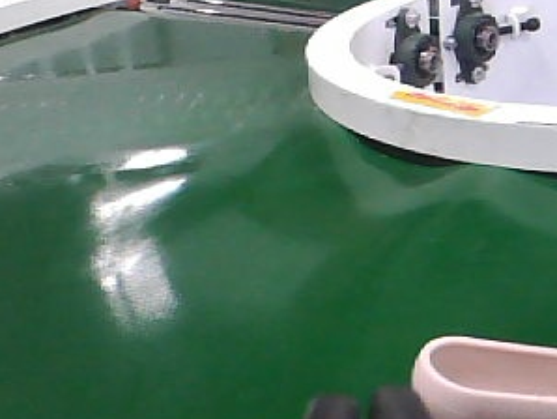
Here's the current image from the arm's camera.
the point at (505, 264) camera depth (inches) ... 19
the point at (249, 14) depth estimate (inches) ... 47
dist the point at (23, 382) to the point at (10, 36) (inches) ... 33
